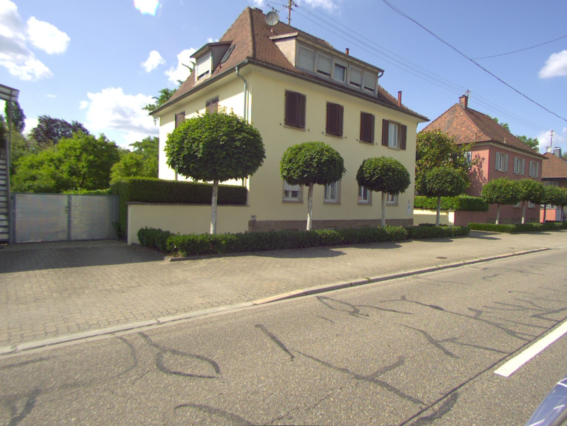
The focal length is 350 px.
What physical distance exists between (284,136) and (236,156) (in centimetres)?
577

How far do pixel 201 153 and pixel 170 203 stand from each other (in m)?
3.40

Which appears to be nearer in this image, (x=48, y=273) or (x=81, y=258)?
(x=48, y=273)

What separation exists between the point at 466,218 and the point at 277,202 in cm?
1730

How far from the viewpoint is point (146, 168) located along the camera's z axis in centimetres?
2230

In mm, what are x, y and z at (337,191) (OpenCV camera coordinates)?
(2686, -1016, 17455)

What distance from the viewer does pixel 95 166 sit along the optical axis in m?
27.1

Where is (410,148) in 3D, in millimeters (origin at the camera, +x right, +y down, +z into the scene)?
(7561, -3703, 20921)

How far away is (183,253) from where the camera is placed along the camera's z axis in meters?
9.00

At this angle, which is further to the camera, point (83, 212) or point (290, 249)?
point (83, 212)

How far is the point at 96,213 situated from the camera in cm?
1210

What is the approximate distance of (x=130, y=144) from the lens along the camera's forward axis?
41902 millimetres

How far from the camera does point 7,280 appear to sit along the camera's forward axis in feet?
20.8

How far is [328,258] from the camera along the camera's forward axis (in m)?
9.70

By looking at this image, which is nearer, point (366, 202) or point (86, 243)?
point (86, 243)

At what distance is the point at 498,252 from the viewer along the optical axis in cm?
1255

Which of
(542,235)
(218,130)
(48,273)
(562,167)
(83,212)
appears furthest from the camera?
(562,167)

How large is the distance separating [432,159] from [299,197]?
17.1 meters

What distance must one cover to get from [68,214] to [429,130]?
1029 inches

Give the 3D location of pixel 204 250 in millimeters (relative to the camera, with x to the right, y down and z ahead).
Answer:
(-2112, 963, 9415)

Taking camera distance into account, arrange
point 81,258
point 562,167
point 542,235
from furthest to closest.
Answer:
point 562,167 > point 542,235 > point 81,258

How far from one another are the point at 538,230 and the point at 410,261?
2065cm

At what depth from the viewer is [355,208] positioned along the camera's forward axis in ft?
59.3
